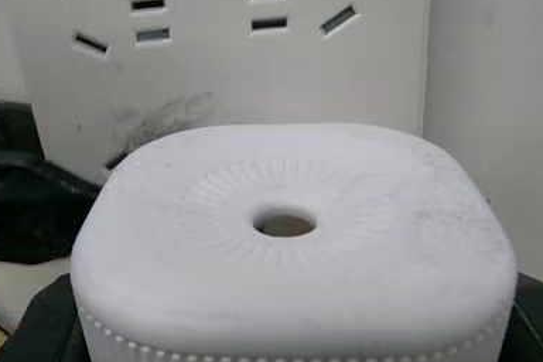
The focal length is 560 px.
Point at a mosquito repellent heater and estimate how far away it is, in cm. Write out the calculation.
Pixel: (293, 289)
Edges: (85, 339), (502, 339)
Span in pixels = 502 - 85 = 417 px
True span ≈ 5.0 cm
Depth = focal length * true span / span in pixels = 560 * 5.0 / 417 = 6.7 cm
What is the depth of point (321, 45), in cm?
10.2
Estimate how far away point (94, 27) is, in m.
0.105
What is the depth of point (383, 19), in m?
0.099
